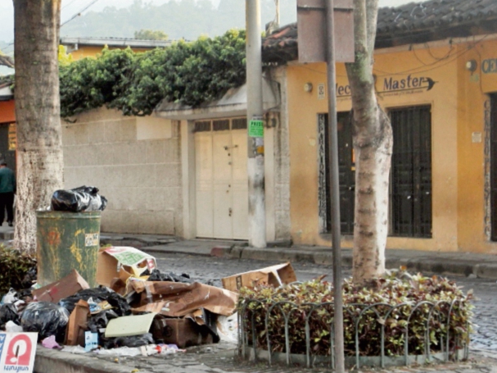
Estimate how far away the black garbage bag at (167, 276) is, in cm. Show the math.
Edges: (147, 277), (193, 280)
True span ≈ 36.3 cm
Span in the image = √((193 - 147)² + (280 - 277)²) = 46 px
Focal length ≈ 1050 px
Depth = focal length · true span / span in the image = 1050 · 36.3 / 46 = 828.6 cm
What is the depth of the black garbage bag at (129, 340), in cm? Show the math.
Edges: (99, 340), (153, 339)
True span ≈ 37.5 cm
Span in the image = √((153 - 99)² + (340 - 339)²) = 54 px
Depth = focal length · true span / span in the image = 1050 · 37.5 / 54 = 729.2 cm
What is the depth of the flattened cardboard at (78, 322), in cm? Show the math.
Edges: (82, 299), (72, 345)
True span ≈ 33.4 cm
Span in the image = √((82 - 72)² + (345 - 299)²) = 47 px
Depth = focal length · true span / span in the image = 1050 · 33.4 / 47 = 746.2 cm
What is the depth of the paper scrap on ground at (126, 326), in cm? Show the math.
Edges: (105, 328), (152, 322)
True span ≈ 33.0 cm
Span in the image = √((152 - 105)² + (328 - 322)²) = 47 px
Depth = focal length · true span / span in the image = 1050 · 33.0 / 47 = 737.2 cm
